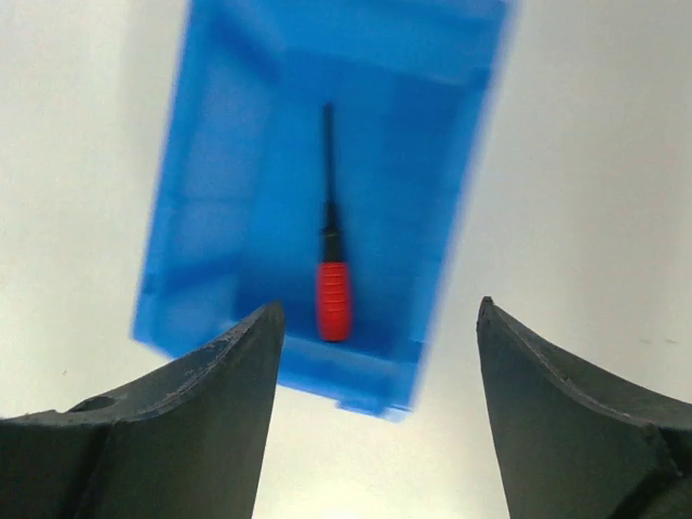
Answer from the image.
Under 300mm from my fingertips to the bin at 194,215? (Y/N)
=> Y
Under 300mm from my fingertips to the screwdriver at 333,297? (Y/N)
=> Y
